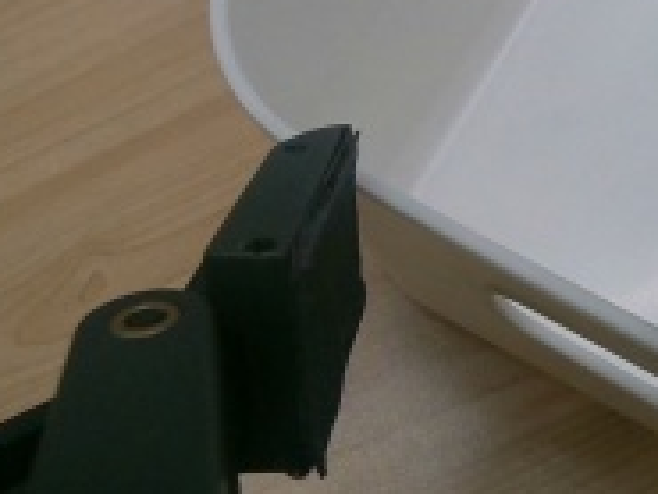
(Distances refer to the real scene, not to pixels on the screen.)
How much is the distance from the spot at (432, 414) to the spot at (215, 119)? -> Approximately 10.9 centimetres.
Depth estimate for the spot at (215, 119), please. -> Approximately 23.7 centimetres.
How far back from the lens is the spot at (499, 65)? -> Approximately 21.4 centimetres.
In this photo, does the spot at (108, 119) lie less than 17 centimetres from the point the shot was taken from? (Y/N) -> N.
